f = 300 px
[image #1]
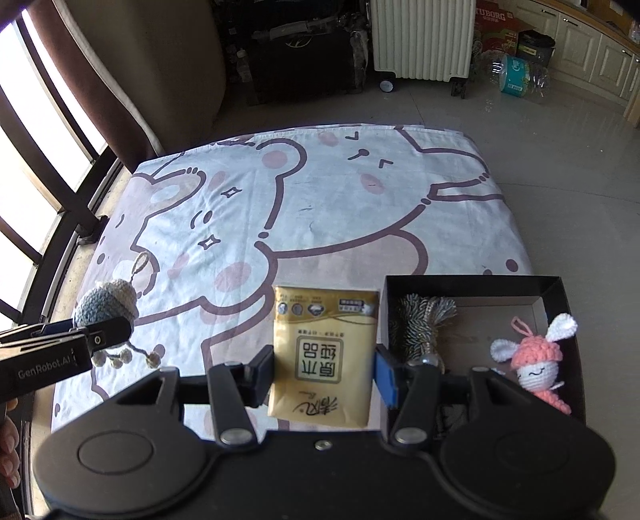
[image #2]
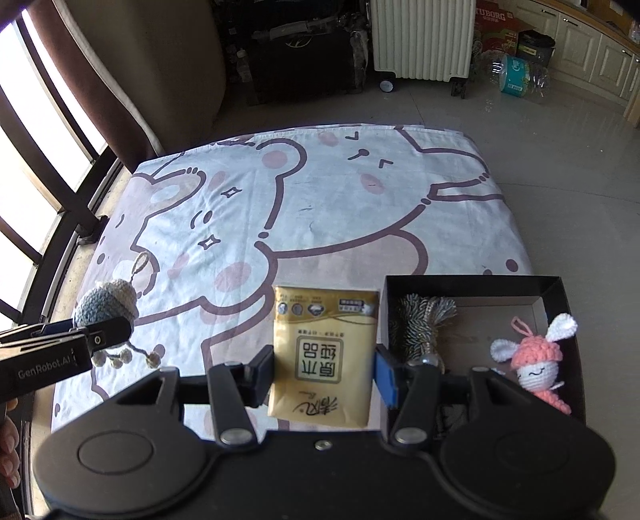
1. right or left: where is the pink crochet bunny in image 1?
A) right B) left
A
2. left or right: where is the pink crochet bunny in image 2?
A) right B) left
A
